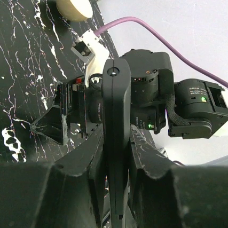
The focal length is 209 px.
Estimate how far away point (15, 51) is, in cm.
39.5
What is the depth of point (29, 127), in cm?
36.0
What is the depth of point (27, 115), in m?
0.366
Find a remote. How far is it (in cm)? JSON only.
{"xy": [116, 94], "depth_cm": 8.7}
